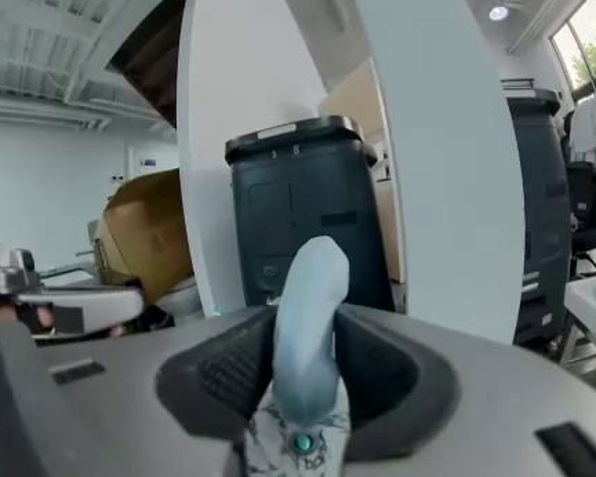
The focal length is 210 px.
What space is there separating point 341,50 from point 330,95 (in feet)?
11.16

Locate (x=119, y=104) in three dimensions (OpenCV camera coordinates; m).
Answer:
(-2.447, -1.689, 1.929)

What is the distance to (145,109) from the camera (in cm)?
231.8

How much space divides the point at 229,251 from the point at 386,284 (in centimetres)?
71.3

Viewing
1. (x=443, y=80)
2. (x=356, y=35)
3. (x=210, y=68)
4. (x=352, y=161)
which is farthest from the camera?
(x=356, y=35)

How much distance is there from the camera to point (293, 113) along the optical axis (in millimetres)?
1719

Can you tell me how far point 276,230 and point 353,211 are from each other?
26.9 cm

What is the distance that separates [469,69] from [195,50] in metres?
1.15

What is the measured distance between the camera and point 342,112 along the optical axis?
1.74m

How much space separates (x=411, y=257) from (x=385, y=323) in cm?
28.6

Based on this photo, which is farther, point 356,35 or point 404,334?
point 356,35

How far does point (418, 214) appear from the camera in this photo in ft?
1.01

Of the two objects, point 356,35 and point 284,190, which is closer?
point 284,190

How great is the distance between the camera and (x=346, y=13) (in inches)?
102.33

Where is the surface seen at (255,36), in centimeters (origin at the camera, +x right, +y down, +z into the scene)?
(-35.1, -156.1, 115.6)

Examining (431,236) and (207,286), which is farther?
(207,286)

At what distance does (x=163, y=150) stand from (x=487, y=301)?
438.2 centimetres

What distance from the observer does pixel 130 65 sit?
132.8cm

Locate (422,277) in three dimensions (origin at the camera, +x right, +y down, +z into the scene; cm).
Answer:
(21.1, 7.3, 32.6)

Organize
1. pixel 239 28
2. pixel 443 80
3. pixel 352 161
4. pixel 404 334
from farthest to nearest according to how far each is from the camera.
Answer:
pixel 239 28
pixel 352 161
pixel 443 80
pixel 404 334

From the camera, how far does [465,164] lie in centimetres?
25.6

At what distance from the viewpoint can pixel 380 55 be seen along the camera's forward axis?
0.857 ft

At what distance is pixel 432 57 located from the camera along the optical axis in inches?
8.90
